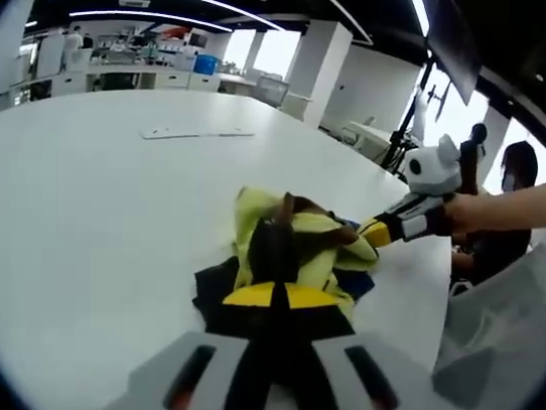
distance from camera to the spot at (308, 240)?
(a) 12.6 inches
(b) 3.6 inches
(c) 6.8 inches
(c)
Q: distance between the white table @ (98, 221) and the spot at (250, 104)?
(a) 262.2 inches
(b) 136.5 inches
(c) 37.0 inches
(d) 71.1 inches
(c)
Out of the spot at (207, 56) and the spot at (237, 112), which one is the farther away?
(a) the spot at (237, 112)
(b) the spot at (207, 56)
(b)
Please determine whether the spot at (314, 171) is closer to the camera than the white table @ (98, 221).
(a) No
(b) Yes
(a)
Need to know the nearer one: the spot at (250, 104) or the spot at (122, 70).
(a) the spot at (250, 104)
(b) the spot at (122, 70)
(a)
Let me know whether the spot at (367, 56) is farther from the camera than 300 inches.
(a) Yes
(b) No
(b)
